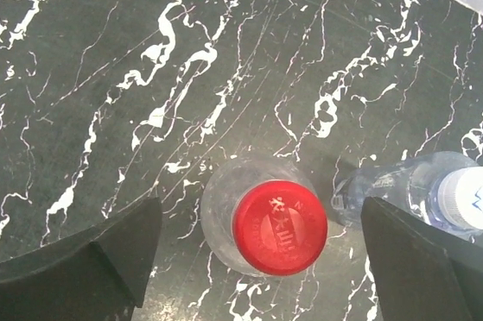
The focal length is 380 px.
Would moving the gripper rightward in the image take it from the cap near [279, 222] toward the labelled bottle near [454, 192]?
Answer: Yes.
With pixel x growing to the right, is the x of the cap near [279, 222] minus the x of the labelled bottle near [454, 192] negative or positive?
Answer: Negative.
